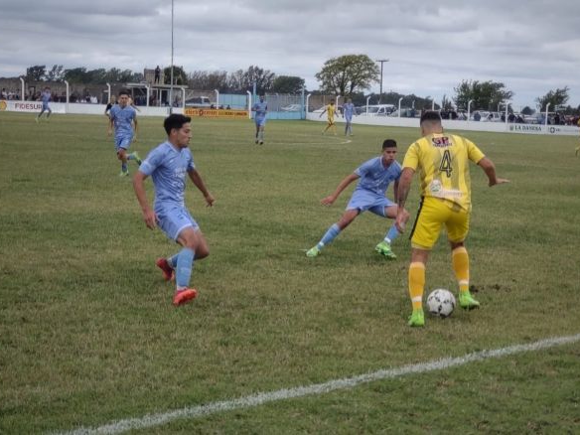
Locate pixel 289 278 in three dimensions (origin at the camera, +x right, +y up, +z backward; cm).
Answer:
(-1, -71, -950)

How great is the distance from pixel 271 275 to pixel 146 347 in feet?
10.2

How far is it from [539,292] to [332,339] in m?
3.10

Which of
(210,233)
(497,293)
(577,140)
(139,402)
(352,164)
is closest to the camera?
(139,402)

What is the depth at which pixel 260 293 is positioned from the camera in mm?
8741

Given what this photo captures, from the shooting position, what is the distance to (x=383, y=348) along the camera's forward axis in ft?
22.3

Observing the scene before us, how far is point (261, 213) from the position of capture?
14686mm

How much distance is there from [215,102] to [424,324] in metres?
72.0

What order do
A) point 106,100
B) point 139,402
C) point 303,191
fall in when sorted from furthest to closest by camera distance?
1. point 106,100
2. point 303,191
3. point 139,402

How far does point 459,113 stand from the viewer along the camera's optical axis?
2799 inches

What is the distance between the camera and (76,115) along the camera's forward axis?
6221 centimetres

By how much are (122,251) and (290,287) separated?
9.47ft

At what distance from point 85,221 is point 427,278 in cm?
600

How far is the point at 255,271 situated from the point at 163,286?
1.30 meters

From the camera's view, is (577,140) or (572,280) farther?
(577,140)

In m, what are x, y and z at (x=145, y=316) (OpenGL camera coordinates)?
(-1.34, -0.92, -7.71)

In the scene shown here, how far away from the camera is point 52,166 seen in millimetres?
21752

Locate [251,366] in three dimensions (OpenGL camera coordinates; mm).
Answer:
(-289, -1133, -6250)

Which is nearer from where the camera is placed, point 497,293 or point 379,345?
point 379,345

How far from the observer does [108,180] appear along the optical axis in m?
19.4

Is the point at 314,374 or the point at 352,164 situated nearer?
the point at 314,374

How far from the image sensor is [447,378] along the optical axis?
602 cm

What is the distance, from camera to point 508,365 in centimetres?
634
